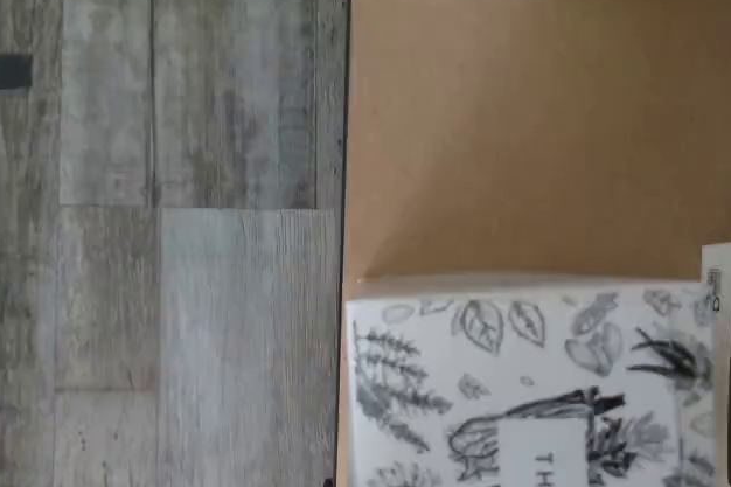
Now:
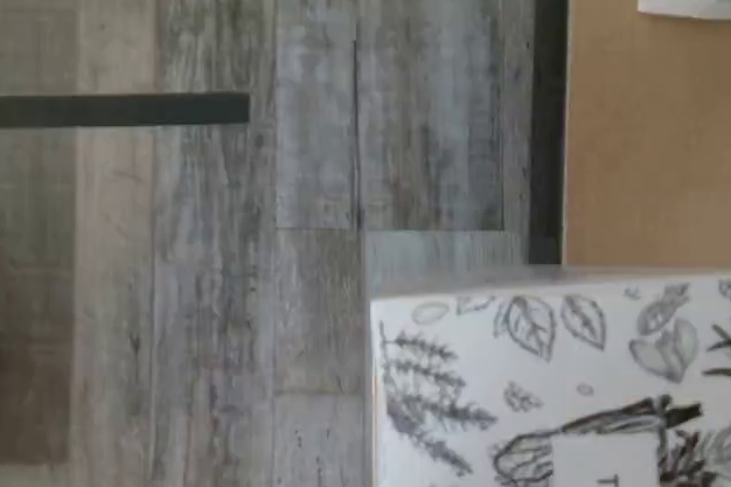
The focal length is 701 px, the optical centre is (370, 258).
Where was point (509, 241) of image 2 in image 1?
[323, 219]
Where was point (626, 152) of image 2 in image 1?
[410, 114]
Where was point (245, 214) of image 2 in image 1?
[25, 188]
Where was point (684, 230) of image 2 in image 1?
[474, 202]
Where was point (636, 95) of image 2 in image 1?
[422, 50]
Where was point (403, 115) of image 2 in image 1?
[205, 79]
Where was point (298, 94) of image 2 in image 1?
[87, 54]
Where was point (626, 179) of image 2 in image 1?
[410, 144]
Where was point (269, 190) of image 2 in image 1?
[52, 162]
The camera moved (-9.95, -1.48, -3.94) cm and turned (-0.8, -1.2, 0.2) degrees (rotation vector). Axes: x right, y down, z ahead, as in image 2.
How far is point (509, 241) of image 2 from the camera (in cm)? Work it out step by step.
Same point in image 1: (323, 219)
Lens distortion: small
Without the rotation = (323, 219) rotated by (0.8, 1.2, -0.2) degrees = (338, 209)
Disparity in x = 338 − 509 = -171 px
Pixels from centre = 338 − 370 = -32 px
Depth = (focal length × move right − pixels from centre × move ahead) / disparity = (701 × (-9.95) − (-32) × (-3.94)) / (-171) = (-6974.95 − 126.08) / (-171) = -7101.03 / (-171) = 41.5 cm
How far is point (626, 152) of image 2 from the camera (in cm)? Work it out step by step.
Same point in image 1: (410, 114)
Lens distortion: small
Without the rotation = (410, 114) rotated by (0.8, 1.2, -0.2) degrees = (424, 103)
Disparity in x = 424 − 626 = -202 px
Pixels from centre = 424 − 370 = 54 px
Depth = (focal length × move right − pixels from centre × move ahead) / disparity = (701 × (-9.95) − 54 × (-3.94)) / (-202) = (-6974.95 − (-212.76)) / (-202) = -6762.19 / (-202) = 33.5 cm
